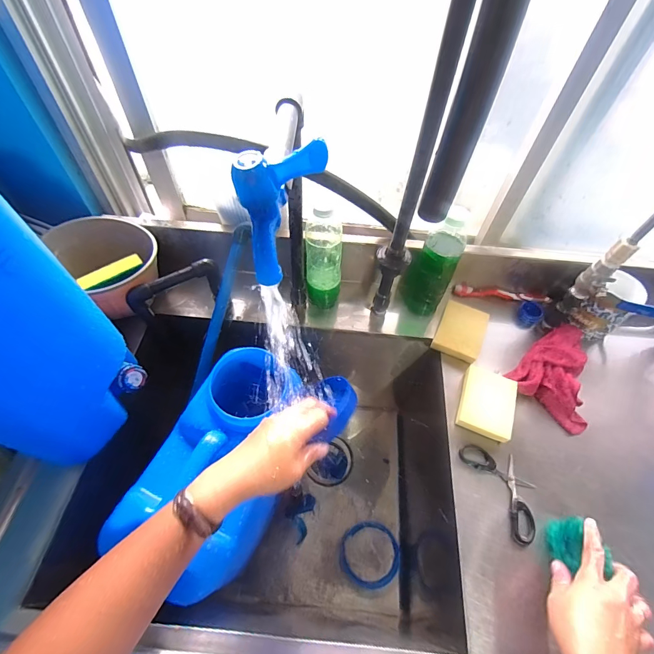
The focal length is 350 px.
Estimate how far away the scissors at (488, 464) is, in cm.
50.3
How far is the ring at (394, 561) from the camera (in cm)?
74.7
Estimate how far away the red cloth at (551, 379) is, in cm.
57.9
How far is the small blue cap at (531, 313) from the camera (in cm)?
66.7
